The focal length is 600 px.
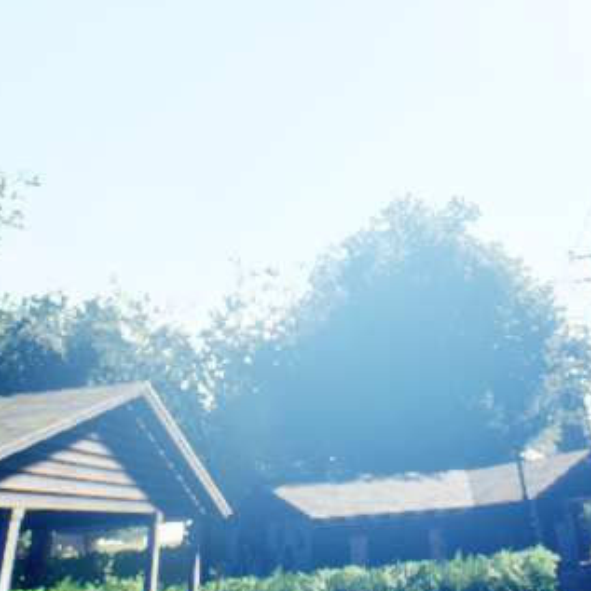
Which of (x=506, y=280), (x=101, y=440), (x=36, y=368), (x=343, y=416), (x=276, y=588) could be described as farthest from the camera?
(x=36, y=368)

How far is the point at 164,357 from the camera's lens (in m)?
48.9

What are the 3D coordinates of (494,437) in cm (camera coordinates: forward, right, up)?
(4950, 1671, -1154)

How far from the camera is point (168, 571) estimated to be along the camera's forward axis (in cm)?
8764

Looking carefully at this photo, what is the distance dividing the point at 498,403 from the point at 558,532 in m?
15.4

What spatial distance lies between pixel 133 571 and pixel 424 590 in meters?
74.4

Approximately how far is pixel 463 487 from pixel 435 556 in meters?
4.10

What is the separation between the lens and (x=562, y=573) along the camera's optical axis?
30.2 meters

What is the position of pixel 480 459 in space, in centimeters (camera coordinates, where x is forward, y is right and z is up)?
(5254, 1632, -1403)

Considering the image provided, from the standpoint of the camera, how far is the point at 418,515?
33.6m

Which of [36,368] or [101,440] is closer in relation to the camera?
[101,440]

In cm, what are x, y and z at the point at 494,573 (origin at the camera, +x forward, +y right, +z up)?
(1799, 591, -792)

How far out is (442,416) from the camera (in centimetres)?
4814

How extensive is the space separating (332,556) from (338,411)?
1857 centimetres

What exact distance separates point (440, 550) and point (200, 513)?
80.7ft

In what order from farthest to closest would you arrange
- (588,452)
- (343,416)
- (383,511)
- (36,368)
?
(36,368) → (343,416) → (588,452) → (383,511)

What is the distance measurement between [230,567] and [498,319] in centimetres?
3190

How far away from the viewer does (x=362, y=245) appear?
218 ft

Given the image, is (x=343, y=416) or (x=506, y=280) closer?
(x=343, y=416)

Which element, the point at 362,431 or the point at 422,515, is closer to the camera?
the point at 422,515

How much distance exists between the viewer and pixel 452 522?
34373 mm

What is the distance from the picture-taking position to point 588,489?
109 feet

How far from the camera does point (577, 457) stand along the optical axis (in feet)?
108
